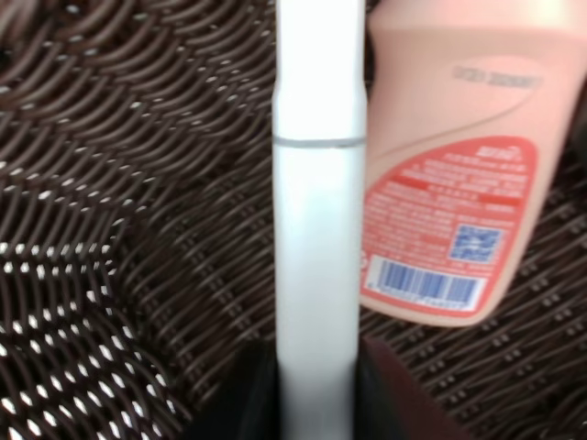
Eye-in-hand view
<question>Point x=158, y=273 is further than point x=45, y=184 by how much?</question>
<answer>From the viewpoint, point x=158, y=273 is farther than point x=45, y=184 by approximately 3.5 centimetres.</answer>
<question>Which one is more in the foreground, point x=336, y=244 or point x=188, y=59?</question>
<answer>Of point x=336, y=244 and point x=188, y=59, the lower depth value goes to point x=336, y=244.</answer>
<question>how far away is point x=240, y=341 from the camera in this shot</question>
<answer>Point x=240, y=341 sits 19.1 centimetres from the camera.</answer>
<question>Can you estimate how far point x=240, y=341 is from point x=32, y=278?</question>
<answer>From point x=32, y=278 to point x=240, y=341 it is 6.8 centimetres.</answer>
<question>Measure the straight-line distance from point x=62, y=16 to point x=188, y=59.</question>
<answer>Straight-line distance, point x=62, y=16 to point x=188, y=59: 3.7 centimetres.</answer>
<question>Compare the depth of point x=32, y=278 and point x=62, y=16. Which is farther?</question>
<answer>Given point x=32, y=278 and point x=62, y=16, the farther one from the lens is point x=32, y=278.</answer>
<question>How far off is point x=158, y=273 from point x=45, y=184?</question>
<answer>The distance from point x=45, y=184 to point x=158, y=273 is 5.1 centimetres.</answer>
